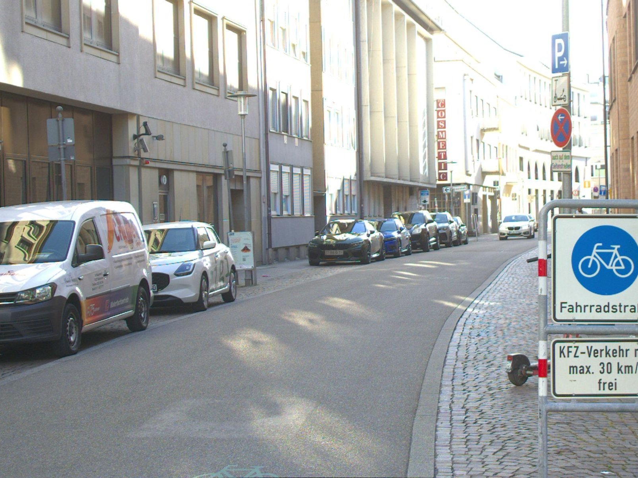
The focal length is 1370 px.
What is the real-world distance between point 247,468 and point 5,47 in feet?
53.1

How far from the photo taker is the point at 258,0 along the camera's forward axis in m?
40.8

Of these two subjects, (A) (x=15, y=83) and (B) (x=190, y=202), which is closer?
(A) (x=15, y=83)

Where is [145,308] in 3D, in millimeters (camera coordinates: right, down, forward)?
(-2326, 926, 18277)

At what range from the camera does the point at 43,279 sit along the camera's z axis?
1529 centimetres

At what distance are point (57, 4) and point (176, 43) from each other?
791cm

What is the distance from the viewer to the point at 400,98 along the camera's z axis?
65.8 m

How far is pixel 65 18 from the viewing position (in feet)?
86.0

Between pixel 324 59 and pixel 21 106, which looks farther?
pixel 324 59

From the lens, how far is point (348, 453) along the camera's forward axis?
902 cm

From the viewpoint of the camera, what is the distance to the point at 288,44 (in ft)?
145

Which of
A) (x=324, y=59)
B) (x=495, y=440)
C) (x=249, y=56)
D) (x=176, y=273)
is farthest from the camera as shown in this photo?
(x=324, y=59)

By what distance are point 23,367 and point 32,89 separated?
34.6 feet

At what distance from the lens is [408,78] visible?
6924 centimetres

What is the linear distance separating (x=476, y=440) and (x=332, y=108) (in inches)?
1683

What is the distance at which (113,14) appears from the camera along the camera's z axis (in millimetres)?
29704

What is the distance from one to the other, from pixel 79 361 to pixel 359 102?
41.9m

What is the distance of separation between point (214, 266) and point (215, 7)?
614 inches

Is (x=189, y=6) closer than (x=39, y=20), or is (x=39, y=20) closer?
(x=39, y=20)

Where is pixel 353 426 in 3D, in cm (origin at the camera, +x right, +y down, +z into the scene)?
(25, 135, 993)

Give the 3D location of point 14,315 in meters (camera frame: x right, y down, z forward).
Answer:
(-3.34, 0.84, 14.99)

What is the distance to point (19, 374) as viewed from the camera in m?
14.0

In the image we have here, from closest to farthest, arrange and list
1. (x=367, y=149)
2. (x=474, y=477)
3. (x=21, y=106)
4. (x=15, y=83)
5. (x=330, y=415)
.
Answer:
(x=474, y=477) < (x=330, y=415) < (x=15, y=83) < (x=21, y=106) < (x=367, y=149)
